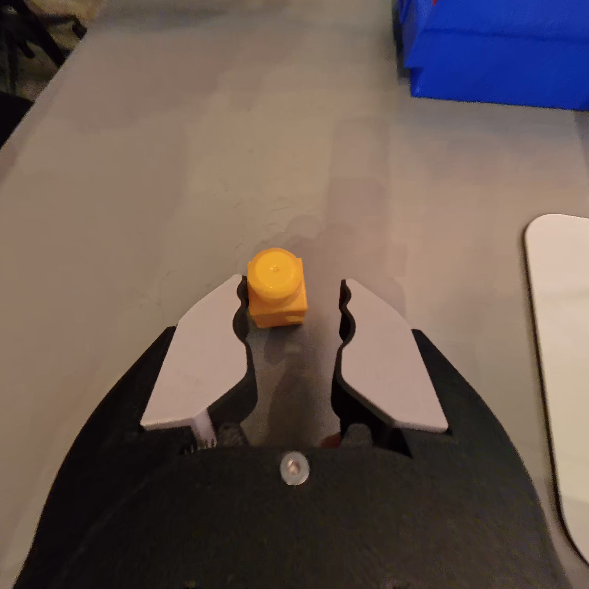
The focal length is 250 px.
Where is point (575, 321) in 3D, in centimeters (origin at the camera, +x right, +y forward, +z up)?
(19.1, 16.8, -1.8)

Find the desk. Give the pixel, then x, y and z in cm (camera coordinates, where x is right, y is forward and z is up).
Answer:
(158, 158), at (-11.5, 21.0, 11.5)

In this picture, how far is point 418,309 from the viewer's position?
0.568 ft

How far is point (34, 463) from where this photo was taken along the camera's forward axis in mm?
139

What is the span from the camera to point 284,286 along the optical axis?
0.375 ft

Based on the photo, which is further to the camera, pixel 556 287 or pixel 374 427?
pixel 556 287

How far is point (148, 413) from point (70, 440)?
133 mm

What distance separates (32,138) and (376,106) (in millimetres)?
307

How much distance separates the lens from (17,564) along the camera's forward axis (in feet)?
0.41

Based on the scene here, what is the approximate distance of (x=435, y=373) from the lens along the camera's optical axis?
7.5 centimetres

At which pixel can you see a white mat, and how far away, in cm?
(562, 318), 16.9 cm

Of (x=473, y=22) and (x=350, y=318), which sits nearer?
(x=350, y=318)

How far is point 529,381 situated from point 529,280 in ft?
0.24

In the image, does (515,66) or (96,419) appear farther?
(515,66)

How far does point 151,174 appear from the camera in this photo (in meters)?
0.20

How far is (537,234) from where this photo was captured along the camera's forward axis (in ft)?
0.62

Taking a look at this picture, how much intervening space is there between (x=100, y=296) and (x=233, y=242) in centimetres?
9.8

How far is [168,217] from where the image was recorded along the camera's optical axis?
19.2cm

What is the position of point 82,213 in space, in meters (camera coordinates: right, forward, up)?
(-0.163, 0.192, 0.063)

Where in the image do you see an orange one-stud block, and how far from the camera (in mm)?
[277,292], 114 mm
